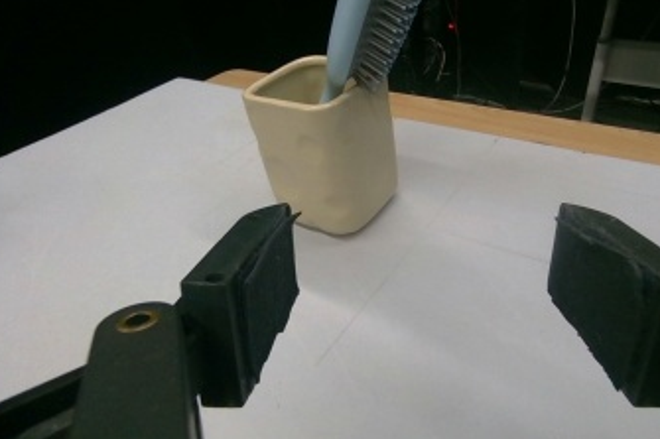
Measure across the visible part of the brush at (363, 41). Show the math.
Real span ≈ 4.1 cm
Edge pixels: (330, 35), (399, 49)
Span in the image = √((399 − 330)² + (49 − 35)²) = 70 px
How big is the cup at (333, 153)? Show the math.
Real span ≈ 13.8 cm
Edge pixels: (302, 58), (359, 229)
Span in the image = √((359 − 302)² + (229 − 58)²) = 180 px
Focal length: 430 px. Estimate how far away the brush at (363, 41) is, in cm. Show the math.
Depth = focal length × real span / span in the image = 430 × 4.1 / 70 = 25.2 cm
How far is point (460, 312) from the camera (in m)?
0.26
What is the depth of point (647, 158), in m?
0.40
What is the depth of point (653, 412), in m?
0.20
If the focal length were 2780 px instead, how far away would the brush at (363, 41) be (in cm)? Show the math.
Depth = focal length × real span / span in the image = 2780 × 4.1 / 70 = 162.8 cm
